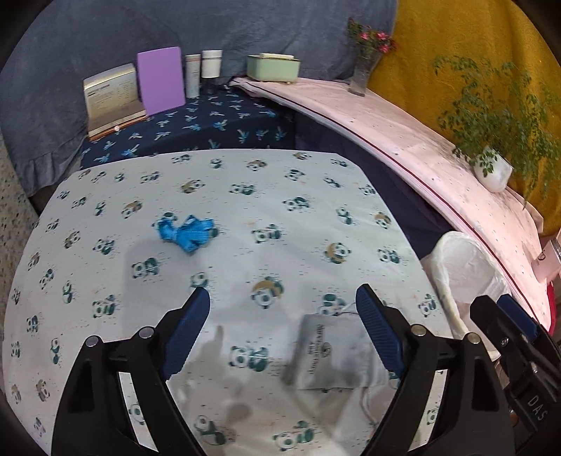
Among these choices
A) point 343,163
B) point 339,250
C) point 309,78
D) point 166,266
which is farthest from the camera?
point 309,78

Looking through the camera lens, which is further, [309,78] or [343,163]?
[309,78]

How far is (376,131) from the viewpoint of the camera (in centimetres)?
46.4

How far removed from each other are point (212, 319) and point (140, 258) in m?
0.116

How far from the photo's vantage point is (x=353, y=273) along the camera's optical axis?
242 millimetres

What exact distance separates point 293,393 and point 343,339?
2.84 inches

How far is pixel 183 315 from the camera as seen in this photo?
3.20 inches

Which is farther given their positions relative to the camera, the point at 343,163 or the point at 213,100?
the point at 213,100

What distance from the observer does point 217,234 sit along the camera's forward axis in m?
0.255

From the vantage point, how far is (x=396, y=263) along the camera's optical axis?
0.260 meters

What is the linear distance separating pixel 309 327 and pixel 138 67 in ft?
2.703

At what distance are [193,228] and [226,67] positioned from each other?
0.843 meters

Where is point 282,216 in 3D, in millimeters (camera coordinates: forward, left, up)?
(288, -1, 15)

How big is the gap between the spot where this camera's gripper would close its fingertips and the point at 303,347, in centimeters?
8.6

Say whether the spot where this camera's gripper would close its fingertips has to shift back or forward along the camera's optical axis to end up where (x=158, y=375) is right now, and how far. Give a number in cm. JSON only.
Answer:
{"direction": "back", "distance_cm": 8.3}

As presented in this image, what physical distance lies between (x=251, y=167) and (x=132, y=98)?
650mm

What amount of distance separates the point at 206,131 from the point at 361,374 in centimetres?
61.5

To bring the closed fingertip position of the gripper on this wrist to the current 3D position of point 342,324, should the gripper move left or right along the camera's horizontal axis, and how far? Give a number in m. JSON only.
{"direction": "right", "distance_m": 0.062}

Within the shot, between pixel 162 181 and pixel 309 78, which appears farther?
pixel 309 78

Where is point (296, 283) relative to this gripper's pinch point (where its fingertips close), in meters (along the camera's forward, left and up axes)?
(0.095, -0.016, -0.025)

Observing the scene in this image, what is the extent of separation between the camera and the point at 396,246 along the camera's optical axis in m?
0.284

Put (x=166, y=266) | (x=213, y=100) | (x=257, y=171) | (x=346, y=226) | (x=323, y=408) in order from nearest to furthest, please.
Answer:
(x=323, y=408)
(x=166, y=266)
(x=346, y=226)
(x=257, y=171)
(x=213, y=100)

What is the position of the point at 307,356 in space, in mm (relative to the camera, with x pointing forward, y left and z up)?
(168, -23, -115)

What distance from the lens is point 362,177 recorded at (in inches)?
15.61

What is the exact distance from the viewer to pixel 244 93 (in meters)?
0.779

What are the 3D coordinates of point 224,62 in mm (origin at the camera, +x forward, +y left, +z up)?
(688, 238, 695)

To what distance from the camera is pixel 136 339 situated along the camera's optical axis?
0.060 metres
